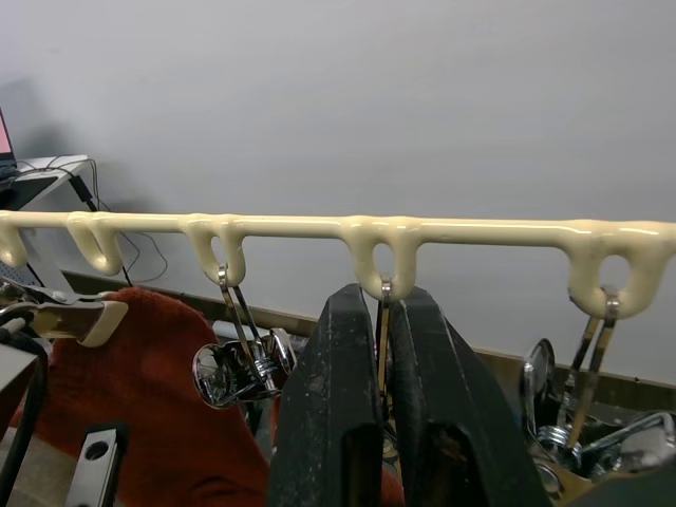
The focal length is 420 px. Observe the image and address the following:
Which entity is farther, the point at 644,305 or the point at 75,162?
the point at 75,162

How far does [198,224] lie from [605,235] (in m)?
0.092

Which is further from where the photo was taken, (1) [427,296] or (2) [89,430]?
(2) [89,430]

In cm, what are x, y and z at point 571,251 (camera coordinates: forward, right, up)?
(8.2, 4.7, 0.0)

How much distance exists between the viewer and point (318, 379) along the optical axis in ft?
0.216

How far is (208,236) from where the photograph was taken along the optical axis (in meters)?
0.106

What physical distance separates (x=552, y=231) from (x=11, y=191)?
3.622ft

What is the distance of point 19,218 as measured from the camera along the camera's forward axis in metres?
0.130

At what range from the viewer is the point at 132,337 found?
8.06 inches

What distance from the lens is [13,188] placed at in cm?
88.7

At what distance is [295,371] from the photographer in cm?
6.9

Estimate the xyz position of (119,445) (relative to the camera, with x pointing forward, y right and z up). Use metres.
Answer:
(0.164, -0.089, -0.079)

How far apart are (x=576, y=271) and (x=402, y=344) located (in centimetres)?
4.0

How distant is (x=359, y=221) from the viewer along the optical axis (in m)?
0.089

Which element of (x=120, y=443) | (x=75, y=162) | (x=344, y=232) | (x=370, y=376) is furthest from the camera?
(x=75, y=162)

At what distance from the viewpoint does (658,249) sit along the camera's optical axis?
0.079 metres

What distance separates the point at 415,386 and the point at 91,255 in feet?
0.345
